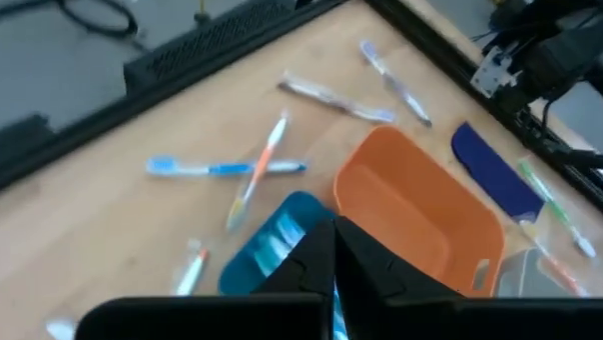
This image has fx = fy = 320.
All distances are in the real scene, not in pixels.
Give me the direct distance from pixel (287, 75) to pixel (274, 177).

17.1 centimeters

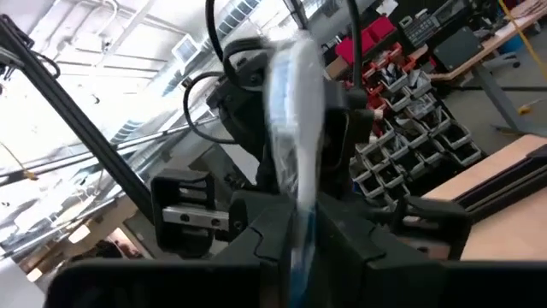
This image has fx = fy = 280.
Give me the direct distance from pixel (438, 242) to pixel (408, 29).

379.1 centimeters

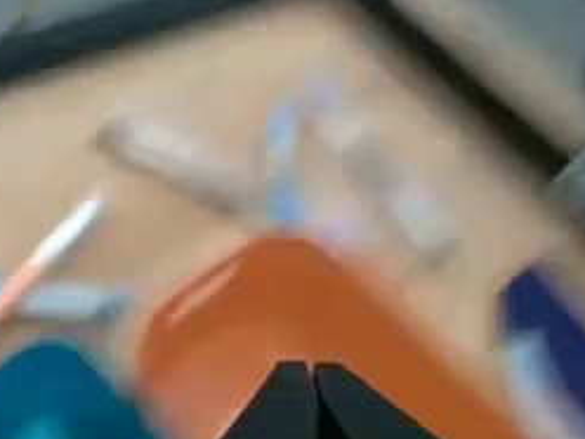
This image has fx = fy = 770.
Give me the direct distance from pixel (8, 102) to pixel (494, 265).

37.3 centimeters

